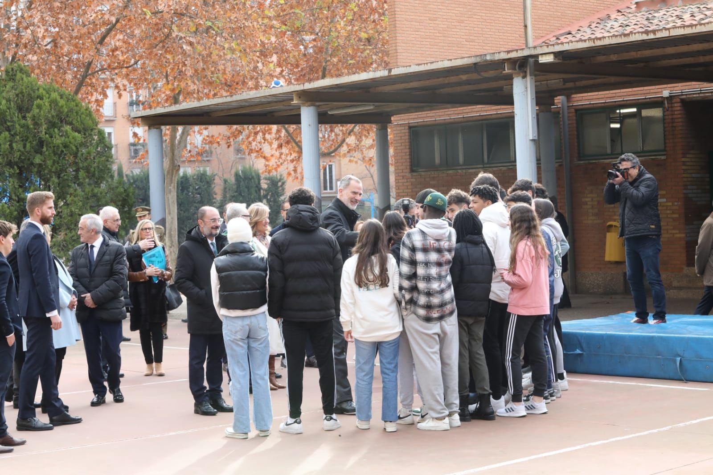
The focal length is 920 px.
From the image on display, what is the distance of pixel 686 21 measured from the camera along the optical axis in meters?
16.9

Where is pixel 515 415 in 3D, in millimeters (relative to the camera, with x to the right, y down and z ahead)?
(1342, 1503, 7793)

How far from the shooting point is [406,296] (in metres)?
7.23

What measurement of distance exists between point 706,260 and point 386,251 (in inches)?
245

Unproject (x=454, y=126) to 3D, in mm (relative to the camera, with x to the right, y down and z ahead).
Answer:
(2298, -2589, 21578)

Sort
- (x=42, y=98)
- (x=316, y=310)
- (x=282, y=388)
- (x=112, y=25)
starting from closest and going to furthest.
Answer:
(x=316, y=310)
(x=282, y=388)
(x=42, y=98)
(x=112, y=25)

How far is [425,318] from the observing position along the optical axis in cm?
722

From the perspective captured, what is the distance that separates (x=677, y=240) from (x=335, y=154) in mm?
20492

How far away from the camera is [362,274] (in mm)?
7227

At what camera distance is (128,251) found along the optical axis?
10.4 meters

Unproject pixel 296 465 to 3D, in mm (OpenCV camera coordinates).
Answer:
(-418, 1581, 6387)

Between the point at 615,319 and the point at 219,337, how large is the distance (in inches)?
196

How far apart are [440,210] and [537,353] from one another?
5.23 feet

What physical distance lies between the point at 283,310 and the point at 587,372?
4.22 metres

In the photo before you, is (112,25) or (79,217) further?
(112,25)

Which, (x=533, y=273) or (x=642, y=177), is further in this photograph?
(x=642, y=177)

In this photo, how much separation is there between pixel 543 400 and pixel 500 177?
43.7 feet

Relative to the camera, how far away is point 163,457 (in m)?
6.80

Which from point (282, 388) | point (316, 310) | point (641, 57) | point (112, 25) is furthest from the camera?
point (112, 25)

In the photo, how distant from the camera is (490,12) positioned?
2231cm

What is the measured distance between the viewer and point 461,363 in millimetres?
7609

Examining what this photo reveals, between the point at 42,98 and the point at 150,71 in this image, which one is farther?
the point at 150,71

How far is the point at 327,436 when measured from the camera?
7273 mm
